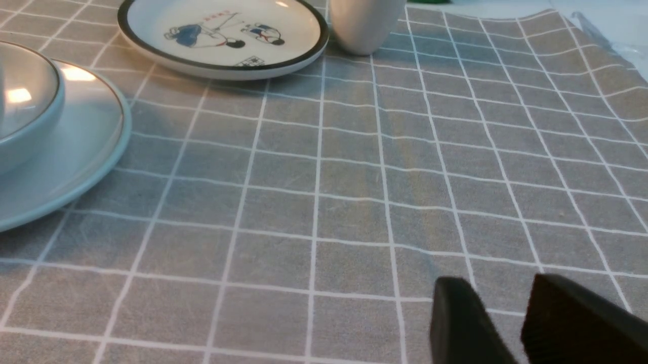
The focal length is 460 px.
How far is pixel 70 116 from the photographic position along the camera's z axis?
303 millimetres

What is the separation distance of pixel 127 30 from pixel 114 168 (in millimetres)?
154

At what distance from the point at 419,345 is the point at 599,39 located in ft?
1.534

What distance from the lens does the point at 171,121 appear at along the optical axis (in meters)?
0.345

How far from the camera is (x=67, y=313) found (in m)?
0.227

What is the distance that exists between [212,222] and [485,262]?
171 millimetres

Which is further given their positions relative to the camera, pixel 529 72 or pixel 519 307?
pixel 529 72

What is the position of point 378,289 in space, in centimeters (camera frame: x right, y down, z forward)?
(2.6, 5.7, 26.2)

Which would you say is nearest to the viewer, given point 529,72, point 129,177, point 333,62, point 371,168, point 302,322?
point 302,322

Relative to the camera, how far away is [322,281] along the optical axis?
0.260m

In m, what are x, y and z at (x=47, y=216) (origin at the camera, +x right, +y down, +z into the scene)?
(-0.165, 0.015, 0.267)

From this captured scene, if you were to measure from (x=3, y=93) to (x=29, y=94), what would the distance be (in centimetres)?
1.9

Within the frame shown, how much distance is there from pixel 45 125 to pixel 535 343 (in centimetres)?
26.6

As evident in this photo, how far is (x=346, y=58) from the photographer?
45.3 cm

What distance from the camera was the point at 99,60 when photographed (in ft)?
1.278

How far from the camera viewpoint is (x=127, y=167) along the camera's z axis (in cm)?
30.4

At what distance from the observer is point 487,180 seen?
1.139 ft

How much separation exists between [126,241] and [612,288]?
294 mm

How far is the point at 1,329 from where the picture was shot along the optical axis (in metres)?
0.216

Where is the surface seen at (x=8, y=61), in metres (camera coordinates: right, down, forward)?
(-0.211, -0.084, 0.298)

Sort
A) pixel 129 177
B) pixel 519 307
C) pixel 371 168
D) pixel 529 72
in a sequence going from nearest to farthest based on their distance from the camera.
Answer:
pixel 519 307, pixel 129 177, pixel 371 168, pixel 529 72

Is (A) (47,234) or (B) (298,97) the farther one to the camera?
(B) (298,97)

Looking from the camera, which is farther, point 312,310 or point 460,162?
point 460,162
